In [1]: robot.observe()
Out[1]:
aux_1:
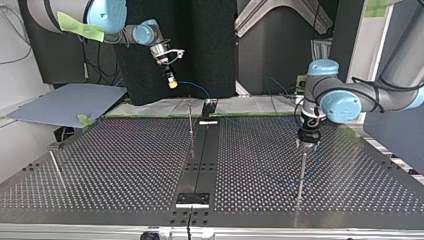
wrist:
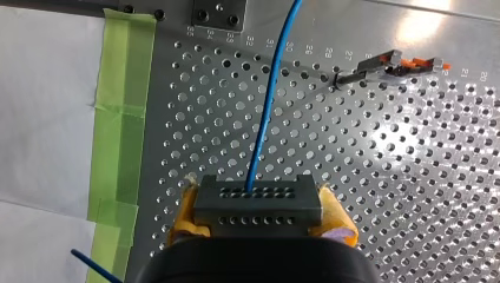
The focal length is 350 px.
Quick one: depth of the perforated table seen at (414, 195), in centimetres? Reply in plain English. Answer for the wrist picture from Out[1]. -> Around 37.8 cm.
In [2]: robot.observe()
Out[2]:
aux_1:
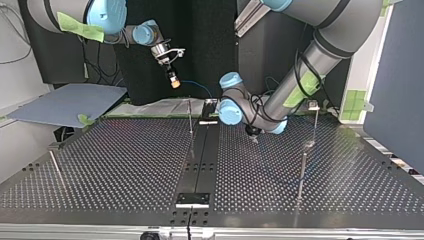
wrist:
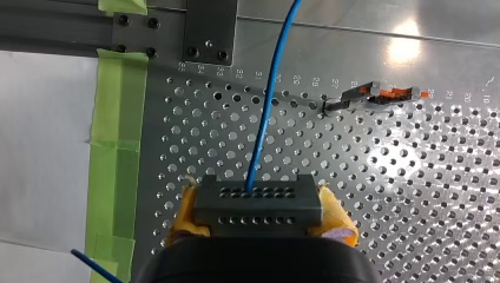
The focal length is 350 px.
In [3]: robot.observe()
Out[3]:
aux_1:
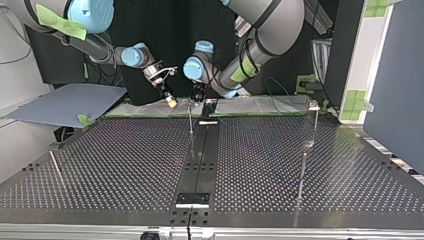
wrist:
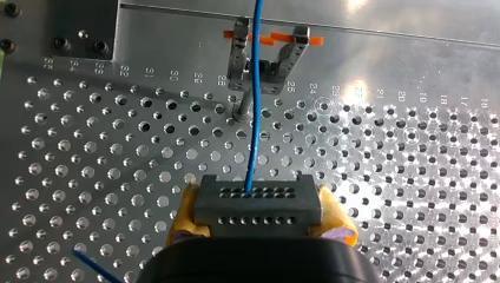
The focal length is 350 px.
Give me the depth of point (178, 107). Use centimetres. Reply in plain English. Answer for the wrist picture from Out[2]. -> Around 36.9 cm.
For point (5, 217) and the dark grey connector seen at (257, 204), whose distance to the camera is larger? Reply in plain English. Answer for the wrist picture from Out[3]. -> That would be point (5, 217).
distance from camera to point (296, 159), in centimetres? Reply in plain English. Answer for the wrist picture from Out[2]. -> Its depth is about 37.4 cm.
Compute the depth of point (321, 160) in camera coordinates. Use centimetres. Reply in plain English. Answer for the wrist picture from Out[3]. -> 30.6 cm or so.
